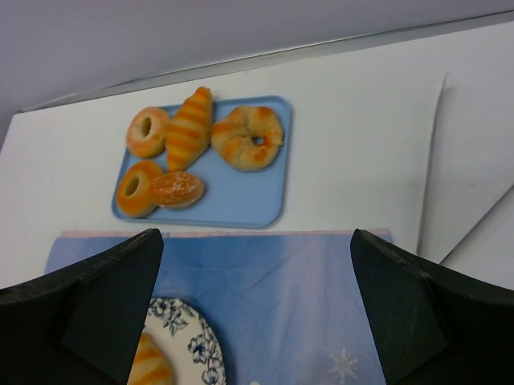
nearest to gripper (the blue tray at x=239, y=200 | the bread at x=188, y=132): The blue tray
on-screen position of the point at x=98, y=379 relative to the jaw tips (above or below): Below
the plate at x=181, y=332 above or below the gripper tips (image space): Below
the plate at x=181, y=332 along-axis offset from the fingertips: 5.5 cm
